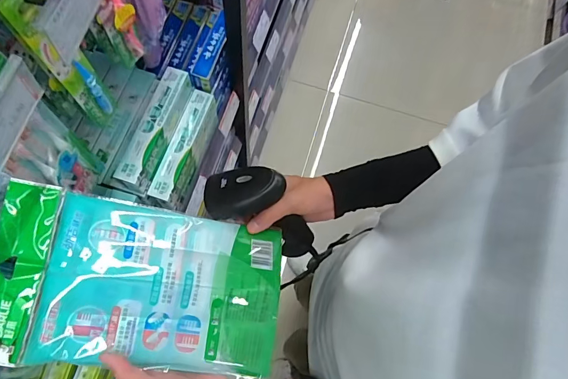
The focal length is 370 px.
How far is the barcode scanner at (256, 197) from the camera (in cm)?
46.6
